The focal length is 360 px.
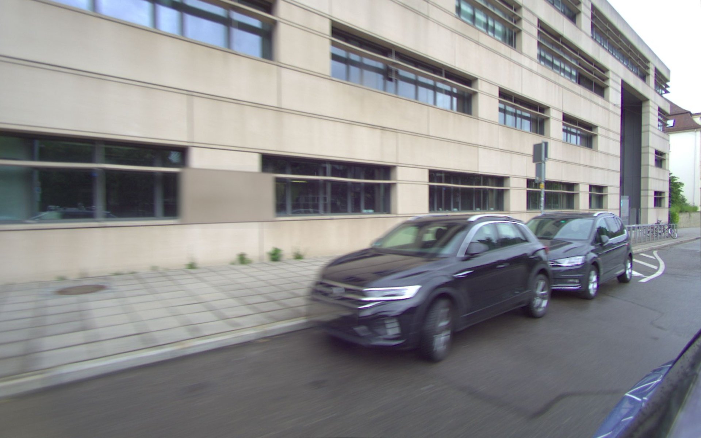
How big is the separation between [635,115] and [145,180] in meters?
47.4

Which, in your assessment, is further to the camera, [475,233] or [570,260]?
[570,260]

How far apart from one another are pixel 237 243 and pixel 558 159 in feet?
67.3

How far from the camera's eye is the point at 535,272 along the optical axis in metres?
5.25

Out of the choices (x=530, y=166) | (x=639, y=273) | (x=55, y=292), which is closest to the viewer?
(x=55, y=292)

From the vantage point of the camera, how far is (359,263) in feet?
15.1

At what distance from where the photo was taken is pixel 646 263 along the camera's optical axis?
1161 centimetres

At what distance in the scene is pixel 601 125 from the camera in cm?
2656

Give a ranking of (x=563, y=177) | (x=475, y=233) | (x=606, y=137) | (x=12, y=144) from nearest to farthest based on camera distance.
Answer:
(x=475, y=233) < (x=12, y=144) < (x=563, y=177) < (x=606, y=137)

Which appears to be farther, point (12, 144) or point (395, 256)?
point (12, 144)

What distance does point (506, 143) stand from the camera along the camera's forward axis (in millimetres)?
18122

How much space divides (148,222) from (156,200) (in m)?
0.55

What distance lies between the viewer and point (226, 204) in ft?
30.4

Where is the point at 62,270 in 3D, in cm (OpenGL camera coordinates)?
(-562, -106, -719)

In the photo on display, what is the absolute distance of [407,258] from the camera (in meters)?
4.61

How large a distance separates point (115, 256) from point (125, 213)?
1101 millimetres

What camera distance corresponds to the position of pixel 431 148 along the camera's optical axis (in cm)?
1438

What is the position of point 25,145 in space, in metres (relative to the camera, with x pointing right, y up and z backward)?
(-6.41, 1.35, -7.25)

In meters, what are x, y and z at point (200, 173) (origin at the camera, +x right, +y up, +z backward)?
(-3.54, 0.98, -8.87)

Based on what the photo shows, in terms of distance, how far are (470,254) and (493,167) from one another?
14366 mm

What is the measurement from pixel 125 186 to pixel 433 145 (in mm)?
10749

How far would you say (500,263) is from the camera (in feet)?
15.7

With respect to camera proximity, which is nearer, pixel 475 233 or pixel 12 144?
pixel 475 233
